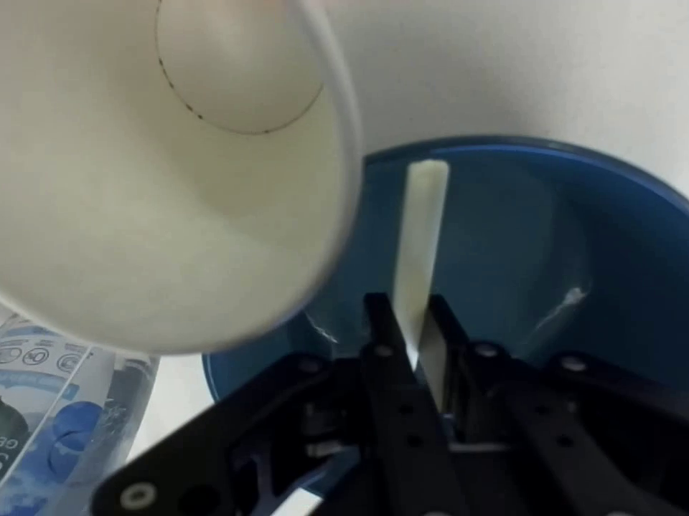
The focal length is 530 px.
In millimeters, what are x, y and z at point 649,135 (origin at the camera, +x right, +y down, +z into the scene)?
(113, -46, 203)

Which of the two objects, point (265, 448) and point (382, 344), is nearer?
point (265, 448)

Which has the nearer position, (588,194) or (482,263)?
(588,194)

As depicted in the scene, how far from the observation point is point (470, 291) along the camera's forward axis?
0.243 metres

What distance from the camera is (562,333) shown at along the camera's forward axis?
23.8cm

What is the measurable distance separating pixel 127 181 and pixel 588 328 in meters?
0.191

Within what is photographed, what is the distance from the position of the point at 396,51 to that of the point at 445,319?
10.1cm

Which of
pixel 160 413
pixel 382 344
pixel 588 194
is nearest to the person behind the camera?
pixel 382 344

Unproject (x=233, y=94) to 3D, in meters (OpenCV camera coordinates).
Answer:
(-0.043, -0.063, 0.200)

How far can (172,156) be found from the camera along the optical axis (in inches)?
7.10

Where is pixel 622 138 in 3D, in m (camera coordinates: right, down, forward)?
(0.104, -0.045, 0.204)

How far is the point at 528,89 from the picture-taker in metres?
0.196

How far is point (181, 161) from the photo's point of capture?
0.182 metres

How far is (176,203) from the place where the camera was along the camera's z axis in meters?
0.166

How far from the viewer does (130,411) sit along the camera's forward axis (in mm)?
227

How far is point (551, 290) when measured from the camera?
236mm

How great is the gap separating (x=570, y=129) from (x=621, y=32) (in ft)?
0.115

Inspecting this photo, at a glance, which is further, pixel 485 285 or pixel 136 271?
pixel 485 285

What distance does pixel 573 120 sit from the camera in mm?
202

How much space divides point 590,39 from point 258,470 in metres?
0.175

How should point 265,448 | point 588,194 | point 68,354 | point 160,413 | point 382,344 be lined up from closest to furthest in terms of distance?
1. point 265,448
2. point 382,344
3. point 588,194
4. point 68,354
5. point 160,413

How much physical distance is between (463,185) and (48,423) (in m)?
0.189

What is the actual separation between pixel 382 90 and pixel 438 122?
0.025 meters
